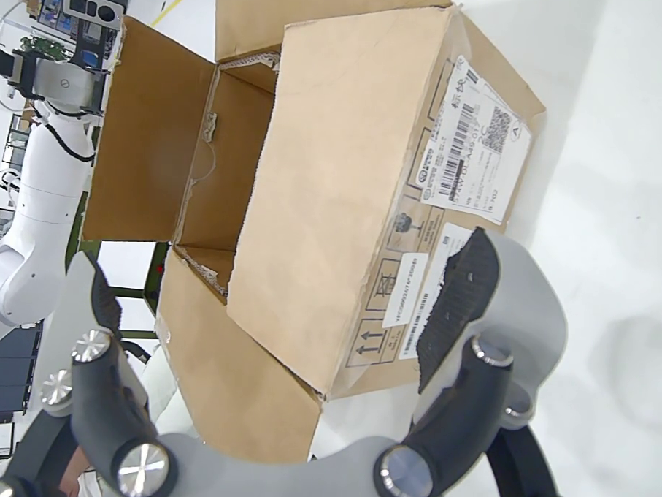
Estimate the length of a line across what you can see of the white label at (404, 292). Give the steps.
Real size ≈ 5.0 cm
Edge pixels: (395, 325), (417, 253)
Apparent size = √((417 − 395)² + (325 − 253)²) = 75 px
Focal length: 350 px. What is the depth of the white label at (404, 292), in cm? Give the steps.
Depth = focal length × real size / apparent size = 350 × 5.0 / 75 = 23.3 cm
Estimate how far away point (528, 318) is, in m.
0.076
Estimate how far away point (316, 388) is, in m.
0.211
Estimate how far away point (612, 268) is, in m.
0.224
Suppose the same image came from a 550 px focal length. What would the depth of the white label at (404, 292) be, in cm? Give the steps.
Depth = focal length × real size / apparent size = 550 × 5.0 / 75 = 36.7 cm
